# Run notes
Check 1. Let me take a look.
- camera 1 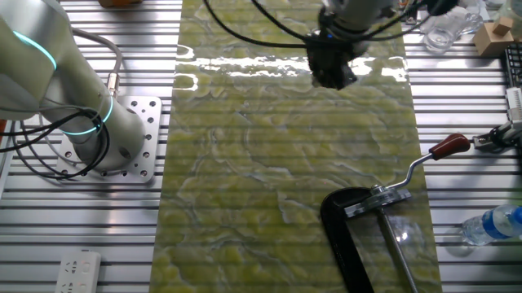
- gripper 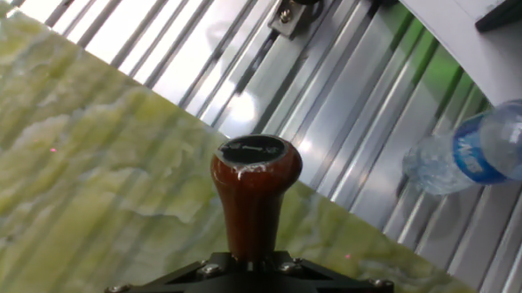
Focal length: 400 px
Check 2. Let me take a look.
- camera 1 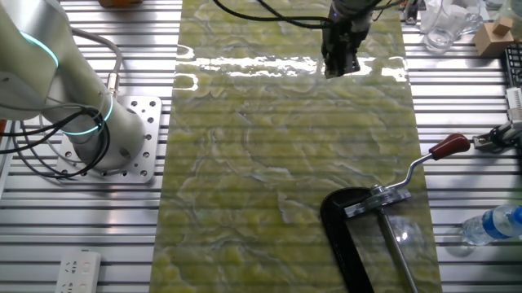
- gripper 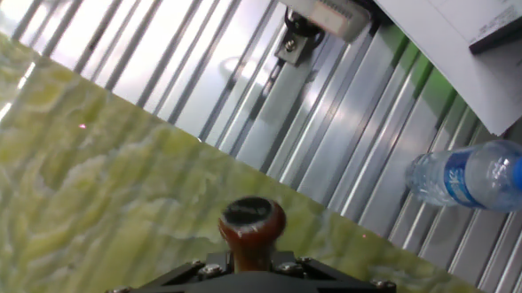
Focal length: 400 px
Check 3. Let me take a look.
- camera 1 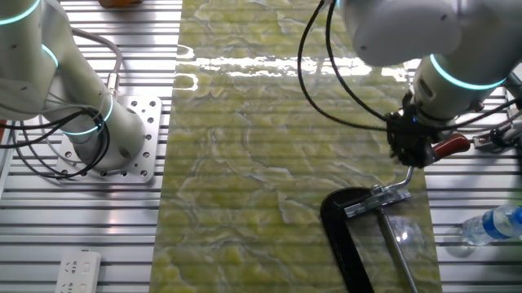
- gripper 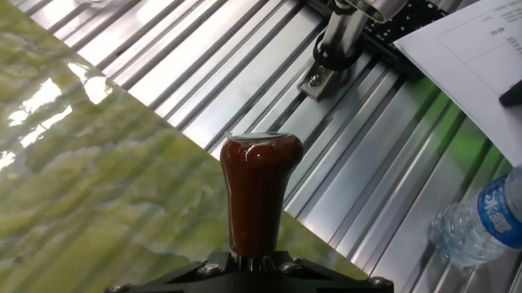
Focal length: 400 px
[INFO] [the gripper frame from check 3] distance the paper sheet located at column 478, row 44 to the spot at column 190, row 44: 331 mm.
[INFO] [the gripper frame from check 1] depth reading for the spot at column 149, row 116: 401 mm.
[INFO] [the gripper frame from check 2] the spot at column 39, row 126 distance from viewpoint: 446 mm.
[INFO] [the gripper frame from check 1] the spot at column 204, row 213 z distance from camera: 389 mm.
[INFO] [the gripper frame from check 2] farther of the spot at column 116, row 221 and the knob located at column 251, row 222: The spot at column 116, row 221.
